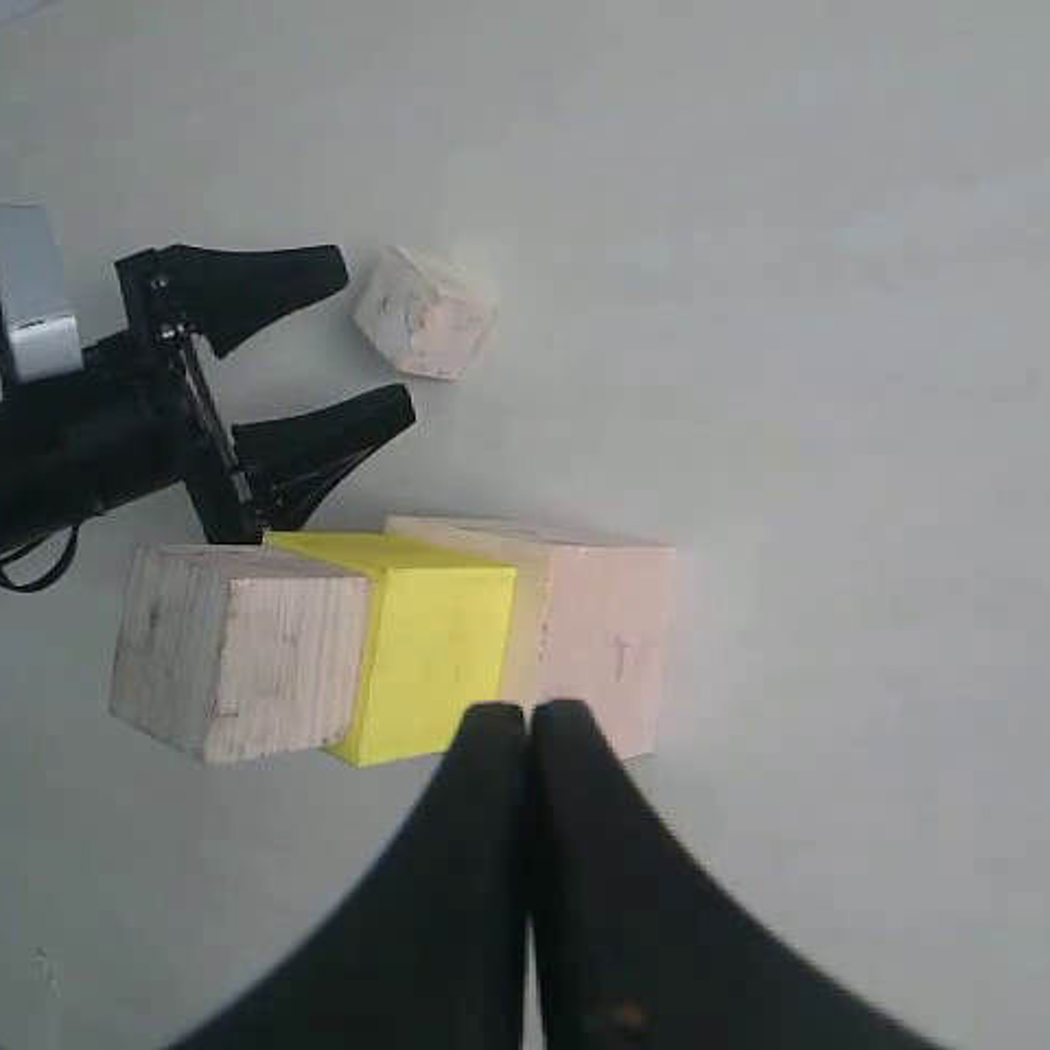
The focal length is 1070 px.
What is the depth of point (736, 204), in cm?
41.9
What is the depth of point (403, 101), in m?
0.54
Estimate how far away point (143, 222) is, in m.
0.68
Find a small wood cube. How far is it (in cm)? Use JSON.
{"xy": [239, 661], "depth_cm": 29.6}
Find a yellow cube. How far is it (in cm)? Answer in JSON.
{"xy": [442, 602], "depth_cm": 35.1}
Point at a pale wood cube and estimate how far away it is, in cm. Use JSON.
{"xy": [593, 596], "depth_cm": 39.1}
